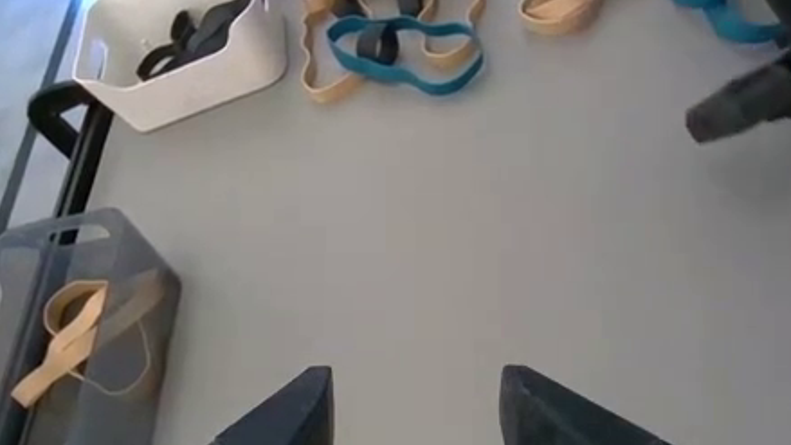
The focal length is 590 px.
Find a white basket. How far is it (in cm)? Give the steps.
Location: (130, 17)
Edges: (76, 79), (269, 6)
Size in the image = √((269 − 76)² + (79 − 6)²) = 206 px
Actual size ≈ 20.3 cm
Distance = focal length × actual size / size in the image = 590 × 20.3 / 206 = 58.1 cm
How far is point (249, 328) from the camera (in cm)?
44.6
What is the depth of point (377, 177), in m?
0.472
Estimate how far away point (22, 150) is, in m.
2.230
